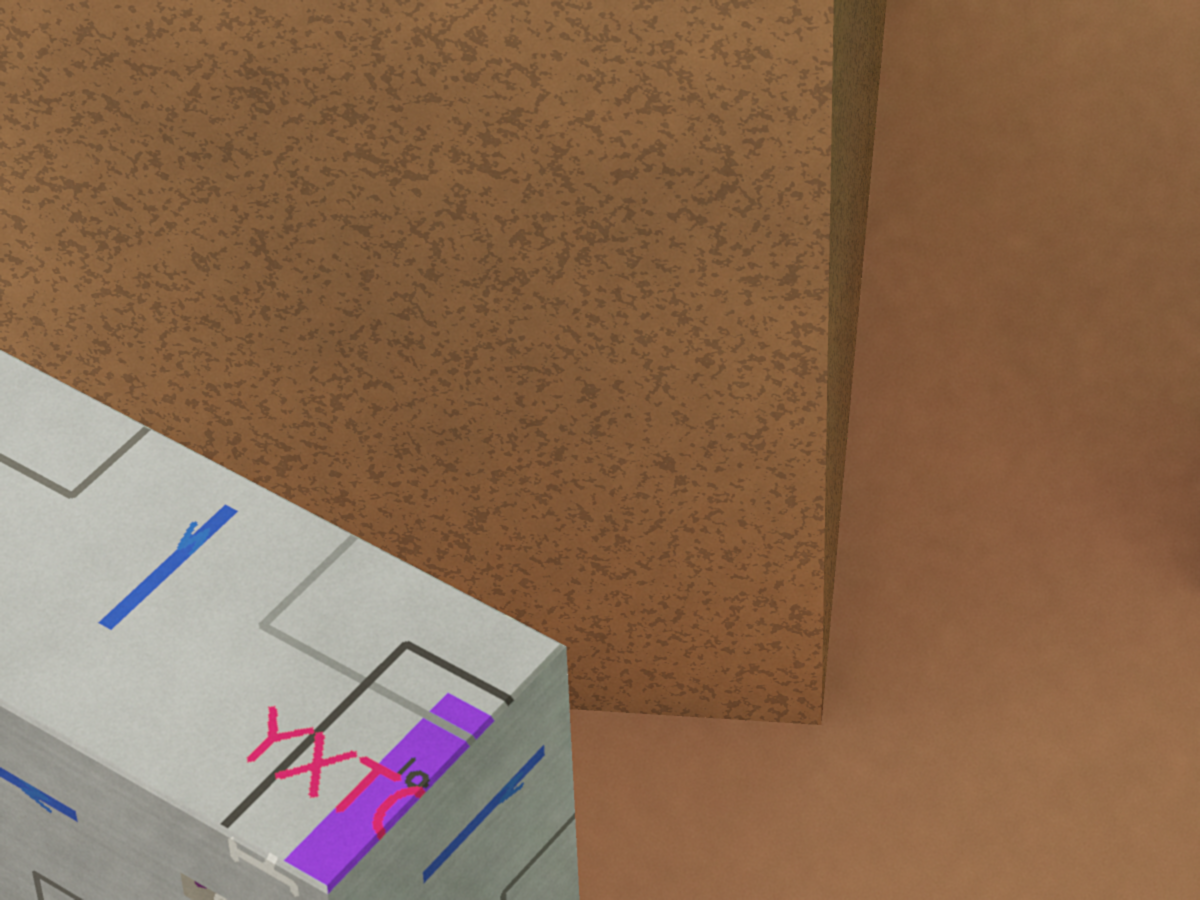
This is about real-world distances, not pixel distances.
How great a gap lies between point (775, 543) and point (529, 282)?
0.295 ft

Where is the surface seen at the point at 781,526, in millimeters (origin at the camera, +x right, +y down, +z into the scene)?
(39, 17, 856)

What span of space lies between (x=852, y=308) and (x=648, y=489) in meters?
0.119

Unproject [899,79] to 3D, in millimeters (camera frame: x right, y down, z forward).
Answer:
(80, -100, 1061)

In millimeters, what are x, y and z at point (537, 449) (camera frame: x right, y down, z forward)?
(-13, 0, 847)

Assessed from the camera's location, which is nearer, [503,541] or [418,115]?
[418,115]

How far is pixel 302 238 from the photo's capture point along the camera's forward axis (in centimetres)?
81.1

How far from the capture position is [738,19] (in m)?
0.757

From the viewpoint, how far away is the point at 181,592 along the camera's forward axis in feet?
2.162

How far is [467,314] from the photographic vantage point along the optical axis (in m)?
0.821

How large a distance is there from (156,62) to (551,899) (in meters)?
0.198

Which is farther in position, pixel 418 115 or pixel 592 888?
pixel 592 888

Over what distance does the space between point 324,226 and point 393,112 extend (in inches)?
1.40

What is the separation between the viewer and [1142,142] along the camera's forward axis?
3.412 feet

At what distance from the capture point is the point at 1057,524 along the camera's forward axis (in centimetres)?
94.3

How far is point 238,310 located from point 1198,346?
0.275m

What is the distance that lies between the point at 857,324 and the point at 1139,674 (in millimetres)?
133

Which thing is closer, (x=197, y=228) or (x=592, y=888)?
(x=197, y=228)

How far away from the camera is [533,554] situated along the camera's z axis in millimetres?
871

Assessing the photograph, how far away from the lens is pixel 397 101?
0.781m

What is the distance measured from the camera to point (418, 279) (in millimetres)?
815
